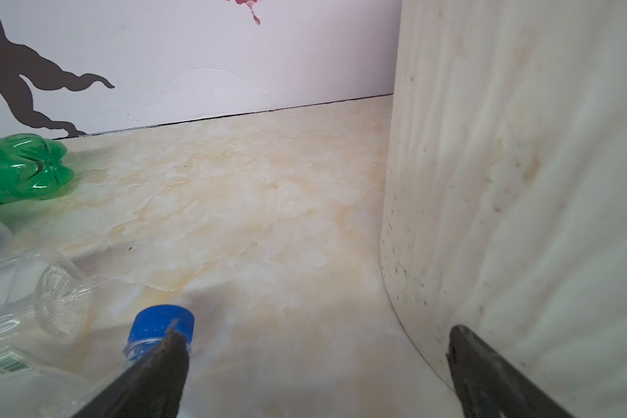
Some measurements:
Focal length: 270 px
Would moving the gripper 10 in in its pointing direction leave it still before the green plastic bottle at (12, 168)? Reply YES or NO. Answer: NO
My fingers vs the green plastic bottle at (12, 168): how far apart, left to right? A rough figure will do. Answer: 0.28 m to the left
